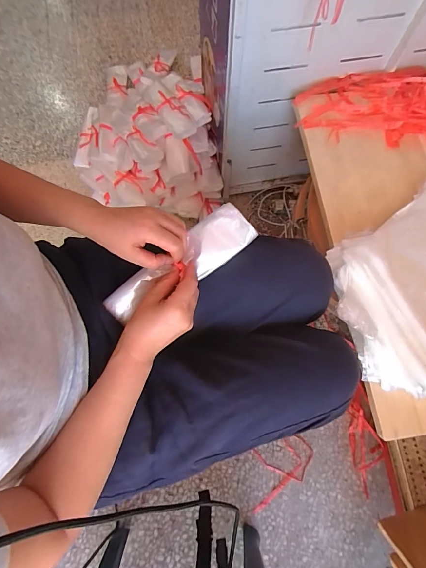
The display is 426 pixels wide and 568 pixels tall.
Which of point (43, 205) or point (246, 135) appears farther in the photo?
point (246, 135)

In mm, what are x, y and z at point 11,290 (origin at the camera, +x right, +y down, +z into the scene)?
(-175, 5, 282)

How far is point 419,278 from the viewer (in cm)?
52.7

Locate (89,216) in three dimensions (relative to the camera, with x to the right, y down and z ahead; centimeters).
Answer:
(-15.4, -8.5, 40.2)

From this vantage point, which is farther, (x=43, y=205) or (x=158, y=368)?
(x=158, y=368)

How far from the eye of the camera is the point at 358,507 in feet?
2.647

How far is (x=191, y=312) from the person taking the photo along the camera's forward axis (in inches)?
15.73

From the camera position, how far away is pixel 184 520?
80.2 centimetres

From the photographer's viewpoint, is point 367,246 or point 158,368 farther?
point 367,246

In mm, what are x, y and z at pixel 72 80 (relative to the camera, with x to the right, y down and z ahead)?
(-510, -743, 1160)

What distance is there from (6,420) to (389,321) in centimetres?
48.1

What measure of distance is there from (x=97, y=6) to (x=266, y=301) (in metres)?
1.527

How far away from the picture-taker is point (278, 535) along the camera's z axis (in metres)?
0.792

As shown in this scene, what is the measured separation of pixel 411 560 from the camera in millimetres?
569

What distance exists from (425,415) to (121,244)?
0.530 meters

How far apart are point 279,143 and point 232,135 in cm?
14.2

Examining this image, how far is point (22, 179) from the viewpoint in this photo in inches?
16.24

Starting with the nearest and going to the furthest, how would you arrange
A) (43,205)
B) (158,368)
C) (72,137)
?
(43,205), (158,368), (72,137)

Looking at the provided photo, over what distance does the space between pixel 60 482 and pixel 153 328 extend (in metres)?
0.188

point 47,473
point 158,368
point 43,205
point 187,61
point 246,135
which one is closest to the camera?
point 47,473

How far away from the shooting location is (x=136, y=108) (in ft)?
3.091

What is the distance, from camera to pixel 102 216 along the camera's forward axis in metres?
0.400

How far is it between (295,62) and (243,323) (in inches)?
20.71
